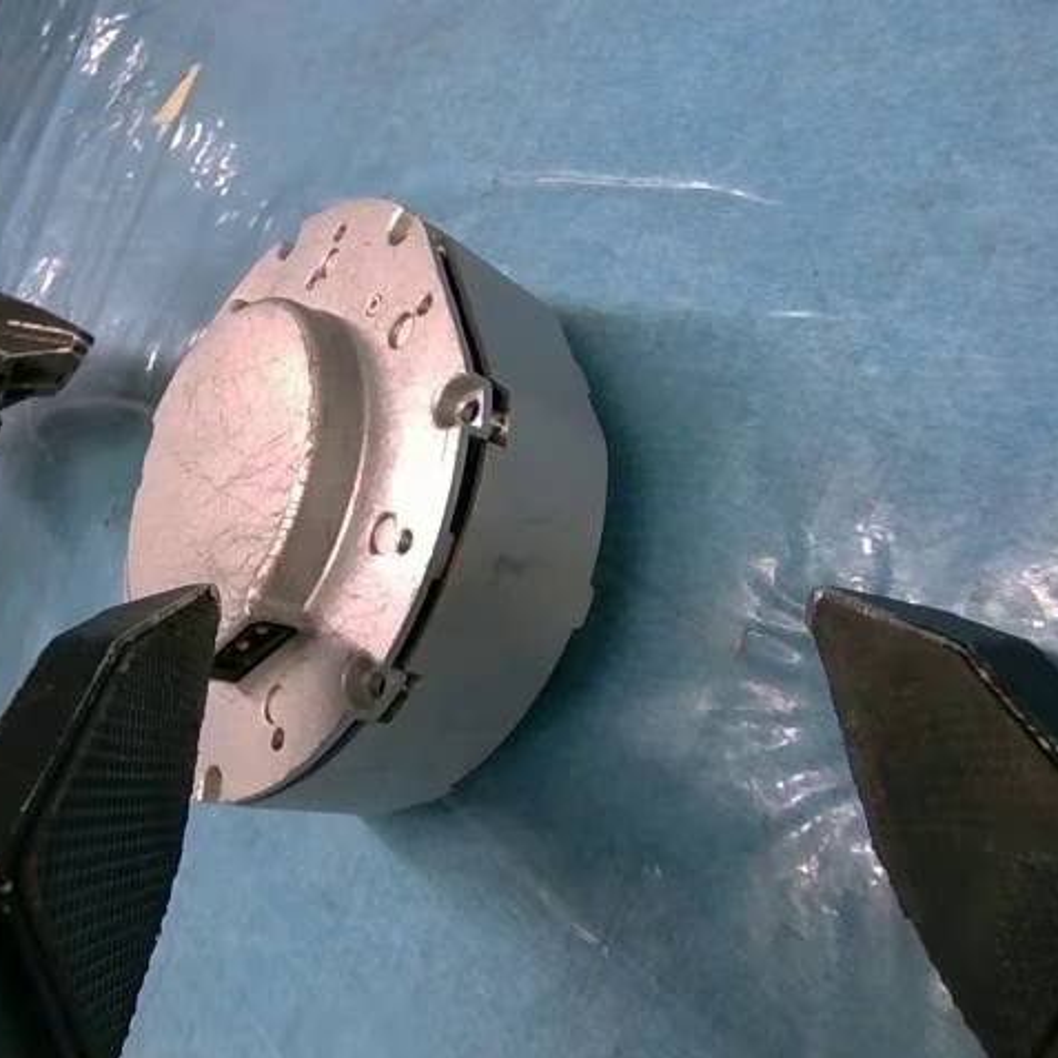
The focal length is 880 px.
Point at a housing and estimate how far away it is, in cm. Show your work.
Position in the image: (529, 557)
Opposite edges: (330, 812), (406, 209)
Size in pixels = √((406 - 330)² + (812 - 209)²) = 608 px
True size ≈ 8.6 cm
Distance = focal length · true size / size in pixels = 880 · 8.6 / 608 = 12.4 cm
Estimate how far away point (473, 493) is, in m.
0.105
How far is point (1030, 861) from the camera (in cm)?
6.5
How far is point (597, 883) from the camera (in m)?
0.122
